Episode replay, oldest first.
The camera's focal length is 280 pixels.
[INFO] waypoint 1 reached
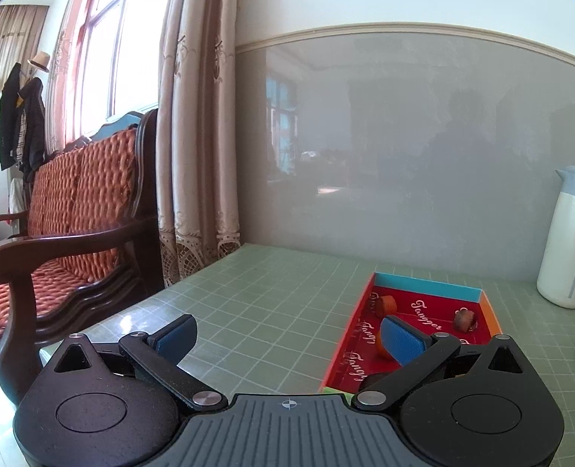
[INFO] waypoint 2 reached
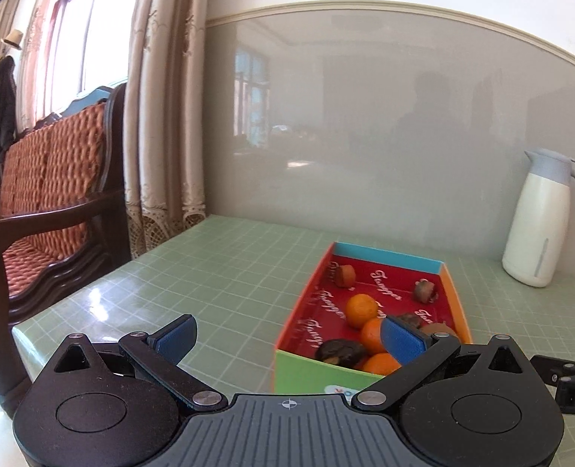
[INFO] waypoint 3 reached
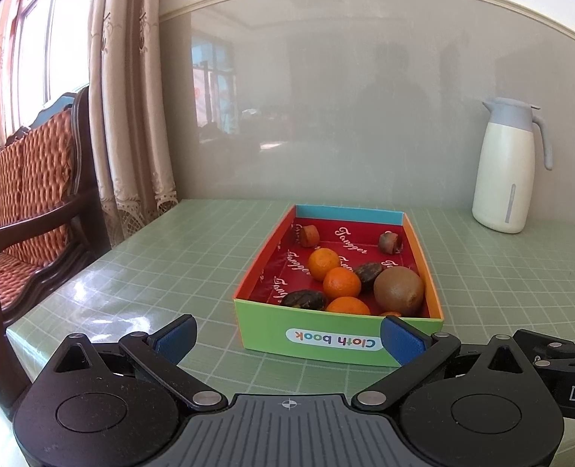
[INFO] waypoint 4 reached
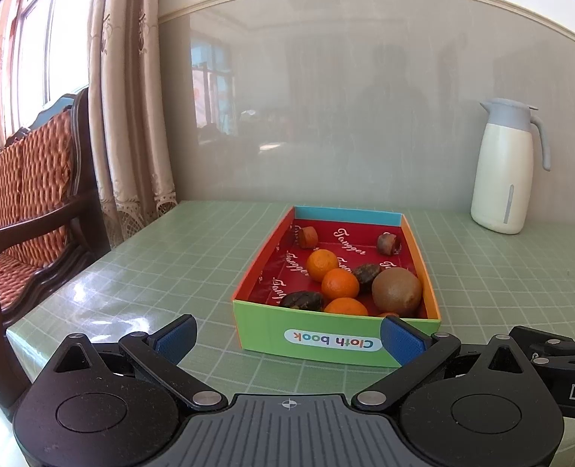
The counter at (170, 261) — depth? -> 15.7 inches
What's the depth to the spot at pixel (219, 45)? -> 22.3 inches
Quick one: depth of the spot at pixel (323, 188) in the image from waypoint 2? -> 24.8 inches
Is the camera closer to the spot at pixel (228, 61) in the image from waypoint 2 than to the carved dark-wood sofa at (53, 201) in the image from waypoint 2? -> yes
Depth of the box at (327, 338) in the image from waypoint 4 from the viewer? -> 8.1 inches
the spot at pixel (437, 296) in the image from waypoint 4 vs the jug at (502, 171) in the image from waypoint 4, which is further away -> the jug at (502, 171) in the image from waypoint 4
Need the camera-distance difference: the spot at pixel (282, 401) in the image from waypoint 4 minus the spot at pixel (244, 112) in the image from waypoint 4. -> -22.2 inches
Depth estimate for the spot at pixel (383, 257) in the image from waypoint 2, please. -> 15.1 inches
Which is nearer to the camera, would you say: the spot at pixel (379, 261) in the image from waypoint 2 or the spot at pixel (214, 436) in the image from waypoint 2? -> the spot at pixel (214, 436) in the image from waypoint 2
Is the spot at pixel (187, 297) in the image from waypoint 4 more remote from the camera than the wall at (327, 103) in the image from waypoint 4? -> no
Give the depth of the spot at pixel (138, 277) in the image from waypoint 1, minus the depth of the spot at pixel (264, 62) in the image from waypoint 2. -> 5.0 inches
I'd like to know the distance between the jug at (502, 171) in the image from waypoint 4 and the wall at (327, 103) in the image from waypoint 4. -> 15.4 inches
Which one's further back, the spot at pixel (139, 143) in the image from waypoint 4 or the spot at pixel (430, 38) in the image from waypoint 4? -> the spot at pixel (139, 143) in the image from waypoint 4
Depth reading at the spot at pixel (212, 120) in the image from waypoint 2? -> 26.6 inches
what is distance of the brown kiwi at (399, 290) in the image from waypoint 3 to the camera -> 9.4 inches
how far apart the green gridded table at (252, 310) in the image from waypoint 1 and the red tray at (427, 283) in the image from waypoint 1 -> 9.9 inches
